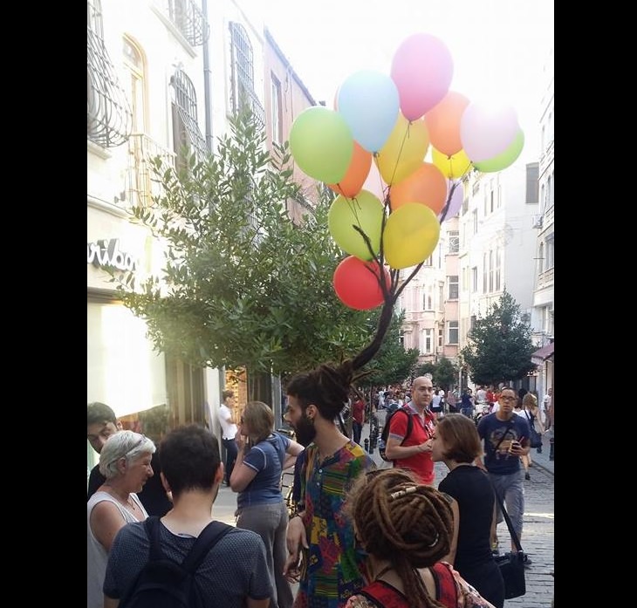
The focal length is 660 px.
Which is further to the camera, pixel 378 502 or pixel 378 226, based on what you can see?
pixel 378 226

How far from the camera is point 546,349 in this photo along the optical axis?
2.33 m

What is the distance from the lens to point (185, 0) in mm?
3156

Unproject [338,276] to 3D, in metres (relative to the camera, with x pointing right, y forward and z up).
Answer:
(0.08, 2.77, 0.12)

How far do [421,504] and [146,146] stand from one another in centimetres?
242

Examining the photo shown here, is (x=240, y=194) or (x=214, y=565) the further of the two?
(x=240, y=194)

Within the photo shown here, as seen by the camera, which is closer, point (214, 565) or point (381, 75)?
point (214, 565)

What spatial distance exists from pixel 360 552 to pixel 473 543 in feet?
1.38

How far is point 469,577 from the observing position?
2.34 meters

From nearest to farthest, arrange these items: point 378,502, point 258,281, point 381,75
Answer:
point 378,502 → point 381,75 → point 258,281

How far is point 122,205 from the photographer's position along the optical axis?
132 inches

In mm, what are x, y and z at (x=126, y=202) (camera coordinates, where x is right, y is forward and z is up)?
(-982, 3365, 517)

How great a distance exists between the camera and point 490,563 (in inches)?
93.4

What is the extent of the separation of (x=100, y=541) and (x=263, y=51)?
2.28 meters

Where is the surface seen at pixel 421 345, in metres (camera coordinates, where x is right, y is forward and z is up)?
(0.49, 3.17, -0.20)

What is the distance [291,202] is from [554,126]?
156 cm

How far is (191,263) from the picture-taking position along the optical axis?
3262mm

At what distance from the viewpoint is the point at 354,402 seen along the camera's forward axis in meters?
3.11

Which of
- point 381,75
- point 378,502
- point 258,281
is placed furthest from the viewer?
point 258,281

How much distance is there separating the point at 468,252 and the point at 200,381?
178cm

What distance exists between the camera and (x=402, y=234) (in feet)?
8.32

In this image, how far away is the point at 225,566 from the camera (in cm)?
174

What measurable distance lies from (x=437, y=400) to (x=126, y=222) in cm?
189
